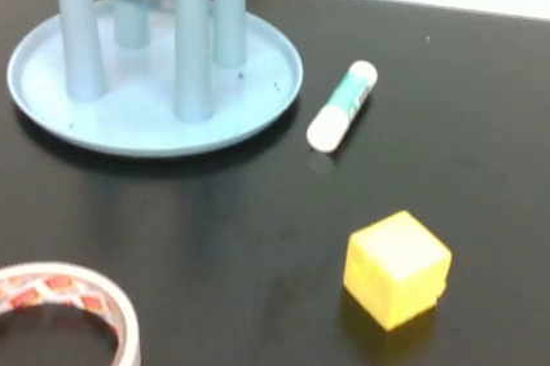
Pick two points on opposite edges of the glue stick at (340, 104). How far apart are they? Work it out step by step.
Actual span ≈ 2.0 cm
Opposite edges: (330, 98), (356, 114)
Span in the image = √((356 − 330)² + (114 − 98)²) = 31 px
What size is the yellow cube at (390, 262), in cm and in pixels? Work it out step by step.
Actual span ≈ 5.4 cm
Opposite edges: (360, 230), (432, 306)
Span in the image = √((432 − 360)² + (306 − 230)²) = 105 px
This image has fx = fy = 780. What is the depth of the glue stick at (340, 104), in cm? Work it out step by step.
Depth = focal length × actual span / span in the image = 780 × 2.0 / 31 = 50.3 cm
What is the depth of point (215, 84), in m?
0.529
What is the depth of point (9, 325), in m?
0.357
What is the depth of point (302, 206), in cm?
44.2
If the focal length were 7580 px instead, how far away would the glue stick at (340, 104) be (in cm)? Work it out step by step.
Depth = focal length × actual span / span in the image = 7580 × 2.0 / 31 = 489.0 cm
